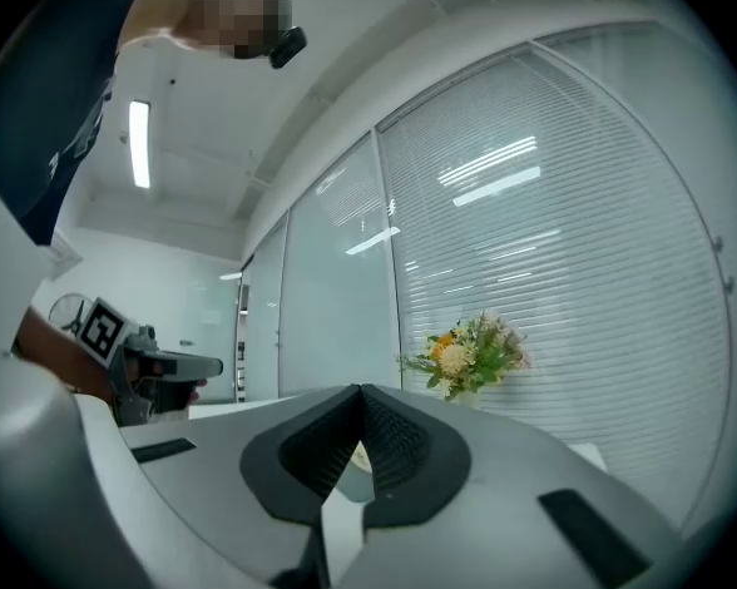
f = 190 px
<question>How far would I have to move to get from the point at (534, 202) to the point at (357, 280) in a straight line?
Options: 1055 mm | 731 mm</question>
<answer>731 mm</answer>
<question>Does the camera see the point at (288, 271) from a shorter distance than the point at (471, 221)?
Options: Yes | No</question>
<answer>No</answer>
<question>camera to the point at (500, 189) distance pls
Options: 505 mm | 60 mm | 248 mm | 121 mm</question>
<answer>505 mm</answer>
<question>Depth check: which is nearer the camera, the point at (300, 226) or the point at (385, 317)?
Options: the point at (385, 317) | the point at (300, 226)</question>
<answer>the point at (385, 317)</answer>
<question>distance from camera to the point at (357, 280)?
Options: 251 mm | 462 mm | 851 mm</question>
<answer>851 mm</answer>
